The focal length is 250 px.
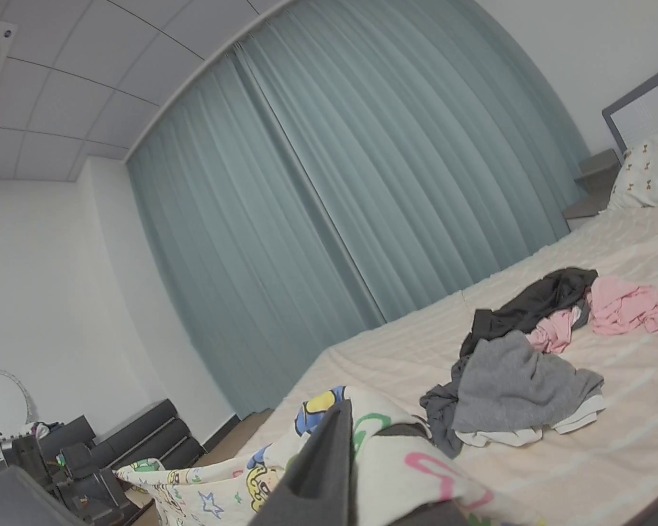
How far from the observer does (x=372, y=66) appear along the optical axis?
133.4cm

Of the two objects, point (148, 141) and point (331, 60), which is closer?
point (331, 60)

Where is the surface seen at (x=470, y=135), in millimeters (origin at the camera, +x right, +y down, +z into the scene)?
(798, -746, 1205)

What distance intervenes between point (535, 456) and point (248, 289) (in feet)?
5.909

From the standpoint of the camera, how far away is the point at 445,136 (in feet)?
4.114

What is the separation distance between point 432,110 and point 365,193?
2.143 feet

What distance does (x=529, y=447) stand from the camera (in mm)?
215

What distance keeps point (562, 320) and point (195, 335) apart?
94.95 inches

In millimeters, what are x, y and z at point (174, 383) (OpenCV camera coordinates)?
(-1272, 953, 1710)

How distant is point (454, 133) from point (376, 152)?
0.474 m

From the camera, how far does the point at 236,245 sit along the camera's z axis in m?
1.773

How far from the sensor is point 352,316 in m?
1.542

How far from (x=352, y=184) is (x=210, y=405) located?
2121 millimetres

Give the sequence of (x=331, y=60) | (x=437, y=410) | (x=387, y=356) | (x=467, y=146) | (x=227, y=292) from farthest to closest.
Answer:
1. (x=227, y=292)
2. (x=331, y=60)
3. (x=467, y=146)
4. (x=387, y=356)
5. (x=437, y=410)

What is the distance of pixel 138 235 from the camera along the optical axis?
2030 mm

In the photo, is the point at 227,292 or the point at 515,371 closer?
the point at 515,371

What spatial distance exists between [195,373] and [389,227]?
198.4 cm

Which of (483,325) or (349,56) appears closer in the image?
(483,325)

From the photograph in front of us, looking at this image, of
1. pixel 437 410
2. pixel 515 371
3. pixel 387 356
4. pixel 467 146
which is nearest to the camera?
pixel 515 371

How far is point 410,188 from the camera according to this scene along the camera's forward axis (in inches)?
53.26

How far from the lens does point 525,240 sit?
3.806 feet

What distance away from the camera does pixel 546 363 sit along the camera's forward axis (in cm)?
27.4

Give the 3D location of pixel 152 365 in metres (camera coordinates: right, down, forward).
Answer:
(-1.399, 0.782, 1.634)
